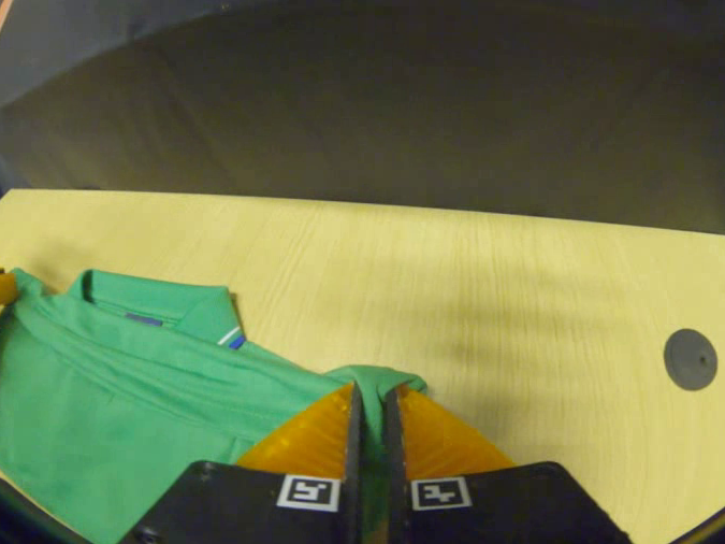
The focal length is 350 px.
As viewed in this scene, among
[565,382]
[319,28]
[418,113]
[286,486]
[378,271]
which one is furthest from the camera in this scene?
[378,271]

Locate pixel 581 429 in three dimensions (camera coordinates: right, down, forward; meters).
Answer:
(0.109, 0.095, 0.131)

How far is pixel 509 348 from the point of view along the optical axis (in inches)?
6.73

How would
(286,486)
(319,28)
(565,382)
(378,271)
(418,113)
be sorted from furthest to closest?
(378,271)
(418,113)
(565,382)
(319,28)
(286,486)

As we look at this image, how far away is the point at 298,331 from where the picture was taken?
0.190m

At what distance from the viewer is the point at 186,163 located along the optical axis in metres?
0.252

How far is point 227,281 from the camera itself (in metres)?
0.221

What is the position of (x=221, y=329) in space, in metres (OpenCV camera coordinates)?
(-0.084, 0.040, 0.191)

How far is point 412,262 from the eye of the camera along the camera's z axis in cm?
21.9

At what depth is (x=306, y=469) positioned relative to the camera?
0.083m

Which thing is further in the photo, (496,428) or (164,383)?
(164,383)

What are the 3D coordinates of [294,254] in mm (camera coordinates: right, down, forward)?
(-46, -13, 232)

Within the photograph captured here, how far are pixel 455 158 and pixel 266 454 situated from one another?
0.675 ft

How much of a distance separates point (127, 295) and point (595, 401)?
310 millimetres

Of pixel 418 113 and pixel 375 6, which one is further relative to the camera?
pixel 418 113

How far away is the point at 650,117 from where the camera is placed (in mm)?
128

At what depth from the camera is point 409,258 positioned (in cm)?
22.2

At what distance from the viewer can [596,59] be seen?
0.361 ft

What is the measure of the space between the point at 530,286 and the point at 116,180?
15.96 inches

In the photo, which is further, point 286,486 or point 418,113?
point 418,113

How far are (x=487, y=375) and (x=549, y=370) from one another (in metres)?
0.036

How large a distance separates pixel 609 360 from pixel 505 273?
0.306 feet

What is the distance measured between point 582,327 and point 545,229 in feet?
0.310
